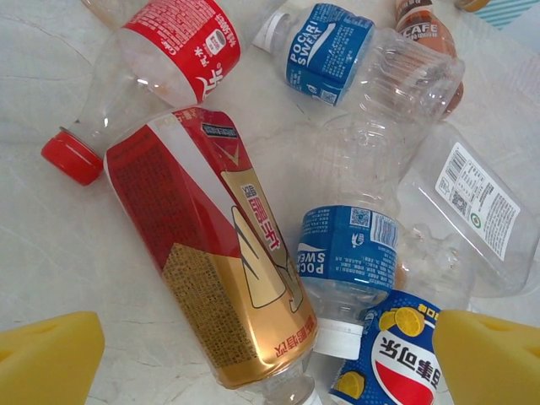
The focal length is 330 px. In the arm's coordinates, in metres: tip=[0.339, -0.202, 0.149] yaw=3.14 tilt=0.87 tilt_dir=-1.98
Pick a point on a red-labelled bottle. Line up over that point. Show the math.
Red-labelled bottle: pixel (181, 42)
Where the gripper would land: (197, 322)
Gap right in the picture ≈ -0.023 m
Gap up in the picture ≈ 0.145 m
Picture right, in the arm's axes = (cos(yaw), sin(yaw)) = (cos(3.14), sin(3.14)) = (-1.000, 0.002)
Picture up, in the arm's axes = (-sin(yaw), cos(yaw)) = (-0.002, -1.000)
Move = gap right · picture right + gap up · picture up = -0.023 · (-1.000, 0.002) + 0.145 · (-0.002, -1.000) = (0.023, -0.145) m
Goal = tip + move = (0.339, -0.202) + (0.023, -0.145) = (0.362, -0.347) m
Distance to move = √(0.023² + (-0.145)²) = 0.147 m
Lined up already (within 0.02 m)? 0.147 ≥ 0.02, so no
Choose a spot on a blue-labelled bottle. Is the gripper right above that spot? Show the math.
Blue-labelled bottle: pixel (349, 254)
Where the gripper would land: (197, 322)
Gap right in the picture ≈ 0.084 m
Gap up in the picture ≈ 0.037 m
Picture right, in the arm's axes = (cos(yaw), sin(yaw)) = (cos(3.14), sin(3.14)) = (-1.000, 0.002)
Picture up, in the arm's axes = (-sin(yaw), cos(yaw)) = (-0.002, -1.000)
Move = gap right · picture right + gap up · picture up = 0.084 · (-1.000, 0.002) + 0.037 · (-0.002, -1.000) = (-0.084, -0.037) m
Goal = tip + move = (0.339, -0.202) + (-0.084, -0.037) = (0.255, -0.239) m
Distance to move = √((-0.084)² + (-0.037)²) = 0.092 m
Lined up (within 0.02 m)? 0.092 ≥ 0.02, so no
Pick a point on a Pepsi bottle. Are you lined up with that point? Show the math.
Pepsi bottle: pixel (396, 353)
Where the gripper would land: (197, 322)
Gap right in the picture ≈ 0.117 m
Gap up in the picture ≈ -0.020 m
Picture right, in the arm's axes = (cos(yaw), sin(yaw)) = (cos(3.14), sin(3.14)) = (-1.000, 0.002)
Picture up, in the arm's axes = (-sin(yaw), cos(yaw)) = (-0.002, -1.000)
Move = gap right · picture right + gap up · picture up = 0.117 · (-1.000, 0.002) + (-0.020) · (-0.002, -1.000) = (-0.117, 0.020) m
Goal = tip + move = (0.339, -0.202) + (-0.117, 0.020) = (0.222, -0.182) m
Distance to move = √((-0.117)² + 0.020²) = 0.119 m
Lined up (within 0.02 m)? 0.119 ≥ 0.02, so no
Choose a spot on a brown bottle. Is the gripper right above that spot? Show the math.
Brown bottle: pixel (426, 25)
Where the gripper would land: (197, 322)
Gap right in the picture ≈ 0.193 m
Gap up in the picture ≈ 0.254 m
Picture right, in the arm's axes = (cos(yaw), sin(yaw)) = (cos(3.14), sin(3.14)) = (-1.000, 0.002)
Picture up, in the arm's axes = (-sin(yaw), cos(yaw)) = (-0.002, -1.000)
Move = gap right · picture right + gap up · picture up = 0.193 · (-1.000, 0.002) + 0.254 · (-0.002, -1.000) = (-0.194, -0.254) m
Goal = tip + move = (0.339, -0.202) + (-0.194, -0.254) = (0.145, -0.456) m
Distance to move = √((-0.194)² + (-0.254)²) = 0.320 m
Lined up (within 0.02 m)? 0.320 ≥ 0.02, so no
